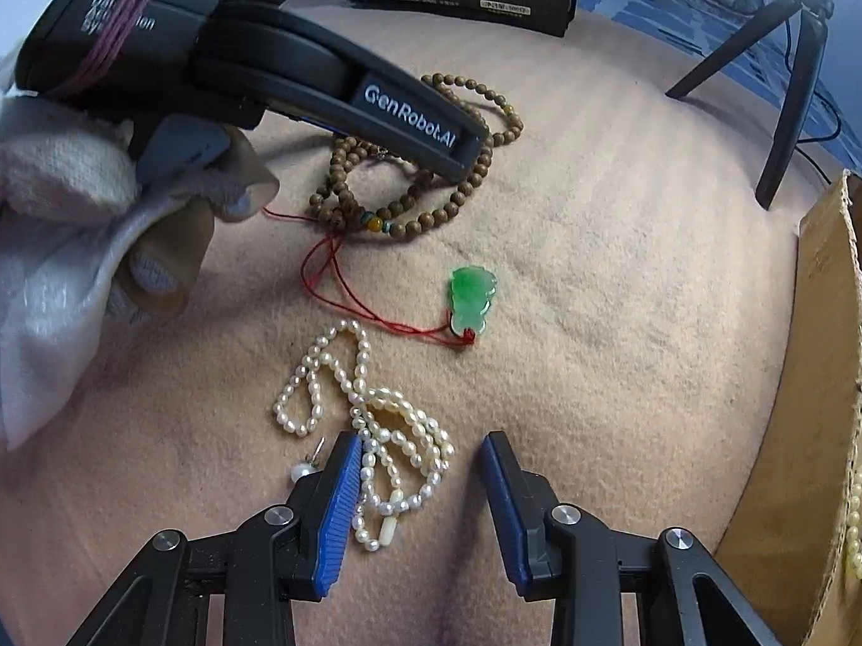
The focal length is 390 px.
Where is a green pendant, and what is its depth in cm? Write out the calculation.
Location: (473, 286)
Edges: (450, 301), (491, 301)
Span in pixels = 491 - 450 = 41 px
Real span ≈ 1.5 cm
Depth = focal length · real span / span in pixels = 390 · 1.5 / 41 = 14.3 cm
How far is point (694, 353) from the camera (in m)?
0.13
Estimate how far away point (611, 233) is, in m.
0.15
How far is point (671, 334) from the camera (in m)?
0.13
